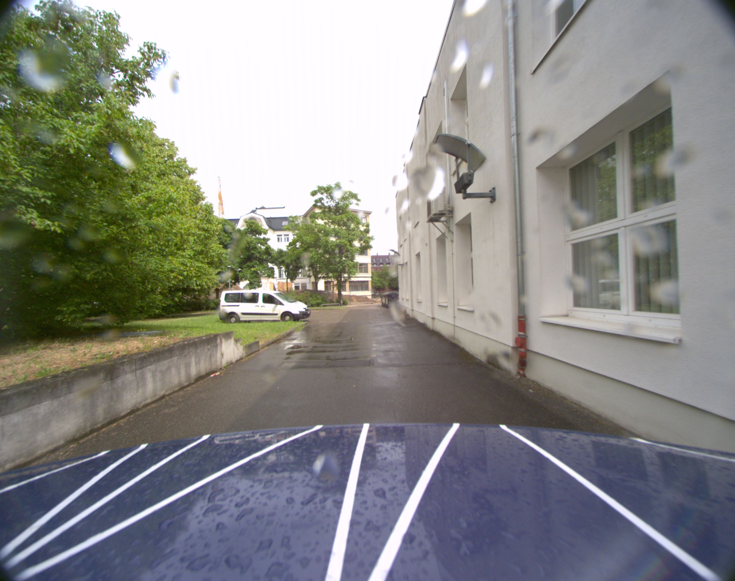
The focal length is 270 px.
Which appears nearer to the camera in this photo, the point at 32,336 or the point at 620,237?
the point at 620,237

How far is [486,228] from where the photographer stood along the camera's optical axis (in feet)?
17.4

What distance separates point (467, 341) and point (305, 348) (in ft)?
16.3

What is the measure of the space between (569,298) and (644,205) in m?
1.38

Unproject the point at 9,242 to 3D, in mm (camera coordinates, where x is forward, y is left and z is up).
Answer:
(3850, 5209, 697)

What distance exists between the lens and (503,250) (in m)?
4.67

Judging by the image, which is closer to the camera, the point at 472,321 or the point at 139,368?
the point at 139,368

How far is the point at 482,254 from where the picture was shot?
18.3ft

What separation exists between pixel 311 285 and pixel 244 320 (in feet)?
163

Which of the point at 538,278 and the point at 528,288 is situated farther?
the point at 528,288

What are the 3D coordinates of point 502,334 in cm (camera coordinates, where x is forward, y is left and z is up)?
(477, -242, -79)

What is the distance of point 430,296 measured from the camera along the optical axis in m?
9.86

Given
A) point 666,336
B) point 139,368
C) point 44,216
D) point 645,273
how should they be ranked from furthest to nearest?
point 44,216
point 139,368
point 645,273
point 666,336

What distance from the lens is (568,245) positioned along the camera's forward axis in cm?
390

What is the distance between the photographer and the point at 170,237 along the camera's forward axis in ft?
20.3

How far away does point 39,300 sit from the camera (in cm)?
577

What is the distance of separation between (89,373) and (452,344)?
289 inches

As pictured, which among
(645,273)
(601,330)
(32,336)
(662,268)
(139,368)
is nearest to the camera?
(662,268)

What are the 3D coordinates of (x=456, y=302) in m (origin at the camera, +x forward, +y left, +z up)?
(7.29, -2.43, -0.33)

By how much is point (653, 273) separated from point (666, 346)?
88 centimetres

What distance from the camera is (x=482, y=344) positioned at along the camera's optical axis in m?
5.60

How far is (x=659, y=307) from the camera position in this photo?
3.00 m

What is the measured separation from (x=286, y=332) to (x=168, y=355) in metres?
6.72
